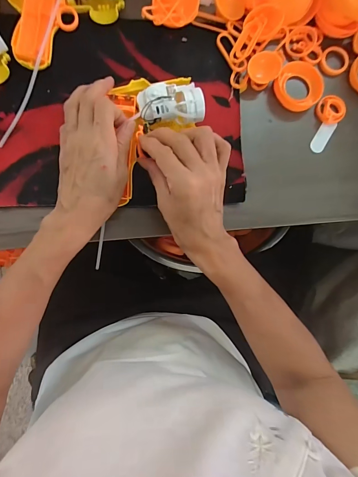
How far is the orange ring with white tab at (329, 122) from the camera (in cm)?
35.1
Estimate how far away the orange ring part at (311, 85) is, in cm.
34.7
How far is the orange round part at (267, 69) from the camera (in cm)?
34.2
